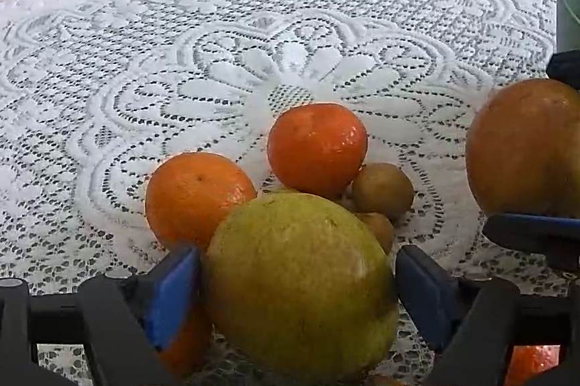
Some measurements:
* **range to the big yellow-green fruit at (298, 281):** 5 inches
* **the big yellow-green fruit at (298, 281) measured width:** 2 inches
